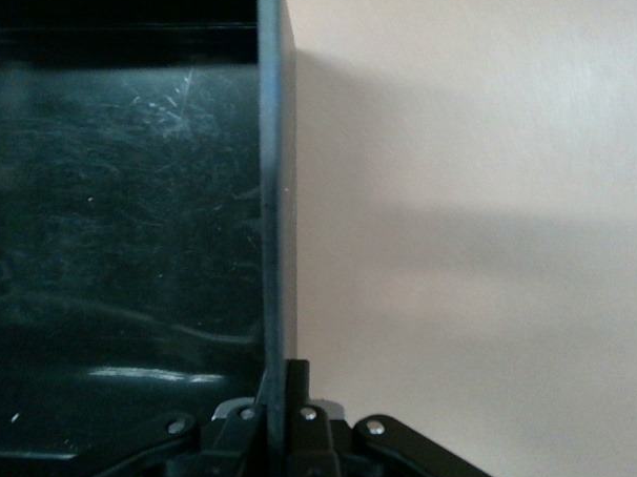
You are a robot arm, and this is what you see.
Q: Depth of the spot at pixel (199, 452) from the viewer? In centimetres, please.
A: 9.9
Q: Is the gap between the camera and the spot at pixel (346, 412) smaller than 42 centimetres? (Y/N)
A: Y.
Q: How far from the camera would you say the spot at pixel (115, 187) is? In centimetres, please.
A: 20.4
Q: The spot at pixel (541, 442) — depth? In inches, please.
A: 9.8
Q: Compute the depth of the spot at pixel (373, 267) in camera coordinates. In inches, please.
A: 8.7
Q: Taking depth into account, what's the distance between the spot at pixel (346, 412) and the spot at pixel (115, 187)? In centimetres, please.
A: 18.1
